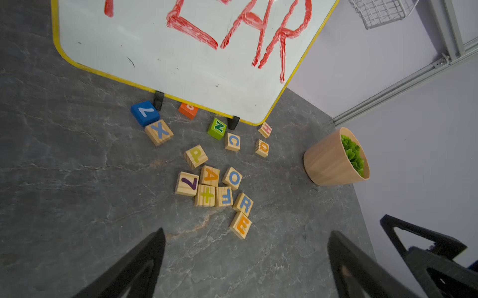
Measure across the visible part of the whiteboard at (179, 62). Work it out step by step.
Actual size ~ 36.8 cm
Edges: (70, 62), (299, 62)
Apparent size = 299 - 70 = 229 px
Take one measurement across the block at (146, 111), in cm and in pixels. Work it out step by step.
Actual size ~ 3.1 cm
Edges: (136, 119), (153, 107)
Apparent size = sqrt((153 - 136)**2 + (119 - 107)**2) = 21 px
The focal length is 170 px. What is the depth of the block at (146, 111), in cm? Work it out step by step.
Depth = focal length * actual size / apparent size = 170 * 3.1 / 21 = 25.1 cm
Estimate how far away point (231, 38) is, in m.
0.275
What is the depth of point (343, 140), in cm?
42.7
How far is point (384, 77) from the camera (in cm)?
63.7
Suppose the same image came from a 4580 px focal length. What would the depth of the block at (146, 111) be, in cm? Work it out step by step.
Depth = focal length * actual size / apparent size = 4580 * 3.1 / 21 = 676.1 cm
